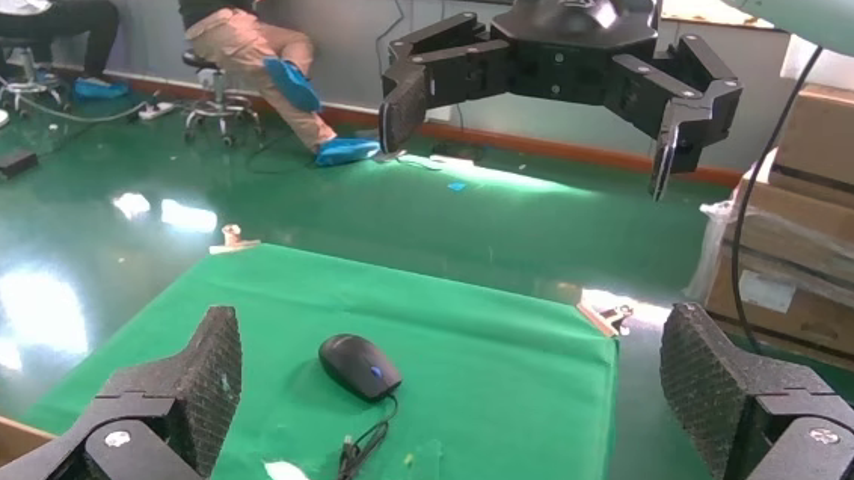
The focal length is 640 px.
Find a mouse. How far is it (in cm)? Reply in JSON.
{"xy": [359, 366], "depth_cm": 65.6}
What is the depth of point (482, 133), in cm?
298.2
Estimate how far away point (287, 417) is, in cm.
62.1
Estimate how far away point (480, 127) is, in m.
2.989
